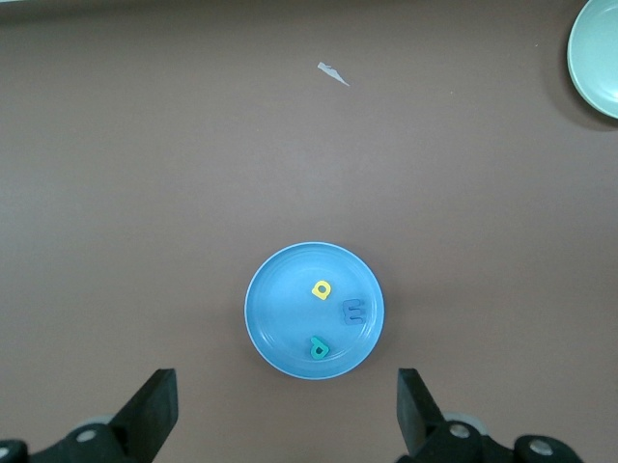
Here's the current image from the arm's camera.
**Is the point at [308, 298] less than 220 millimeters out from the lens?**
Nope.

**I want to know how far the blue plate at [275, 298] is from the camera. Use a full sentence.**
Judging by eye, the blue plate at [275, 298] is 549 millimeters from the camera.

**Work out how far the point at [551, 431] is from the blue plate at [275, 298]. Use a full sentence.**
The straight-line distance between the point at [551, 431] and the blue plate at [275, 298] is 454 millimeters.

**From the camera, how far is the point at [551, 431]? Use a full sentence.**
Relative to the camera, the point at [551, 431] sits at a depth of 550 millimeters.

